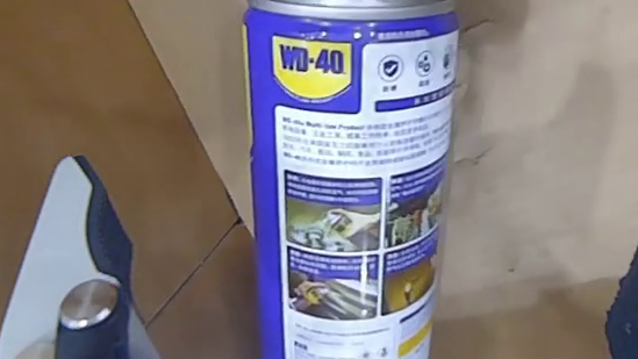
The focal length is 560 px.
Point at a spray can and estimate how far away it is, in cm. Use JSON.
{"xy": [351, 31], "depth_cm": 14.2}
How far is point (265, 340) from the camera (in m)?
0.19
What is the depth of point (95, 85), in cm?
19.2
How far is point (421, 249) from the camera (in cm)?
17.6
